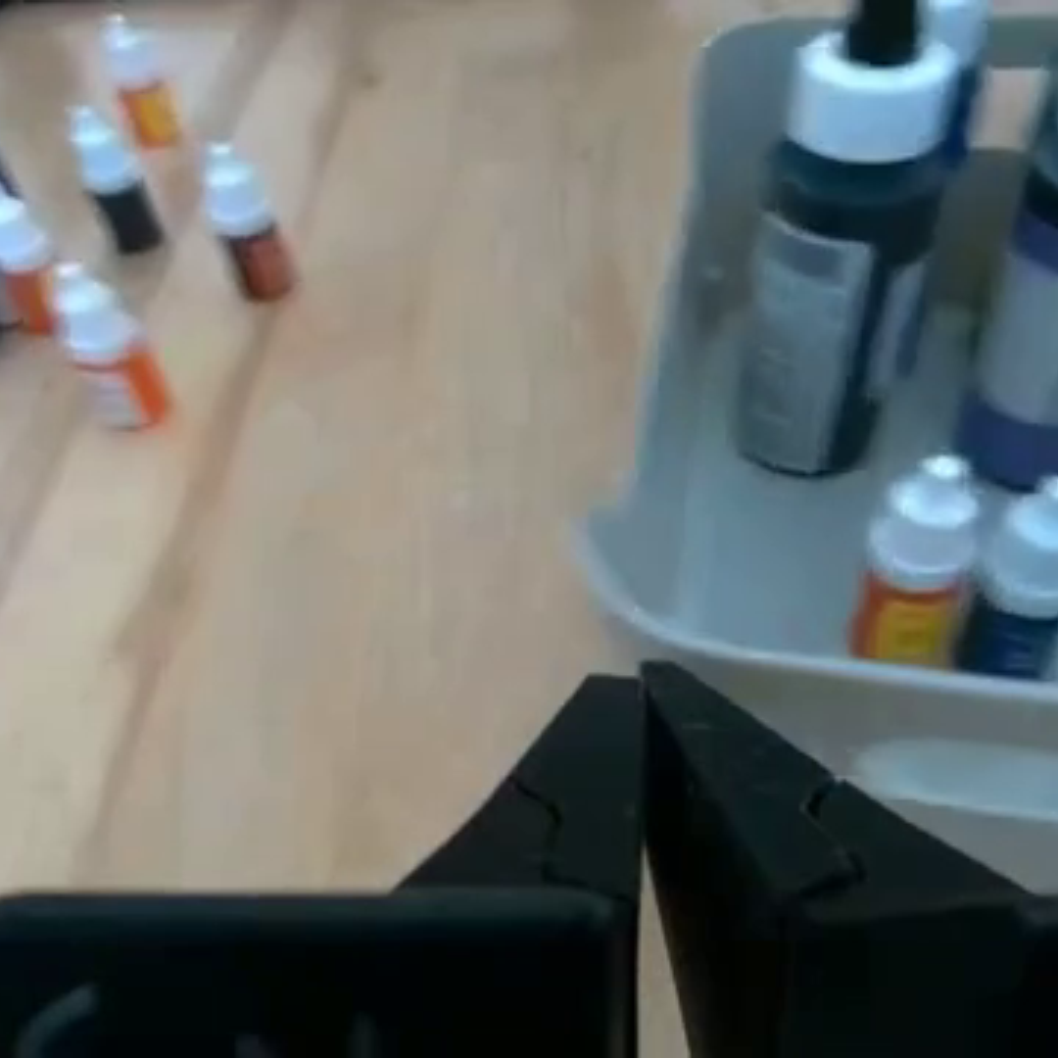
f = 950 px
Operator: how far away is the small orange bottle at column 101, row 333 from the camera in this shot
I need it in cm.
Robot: 25
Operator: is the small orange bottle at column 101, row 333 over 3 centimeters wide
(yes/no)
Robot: No.
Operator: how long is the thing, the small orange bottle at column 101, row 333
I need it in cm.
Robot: 5
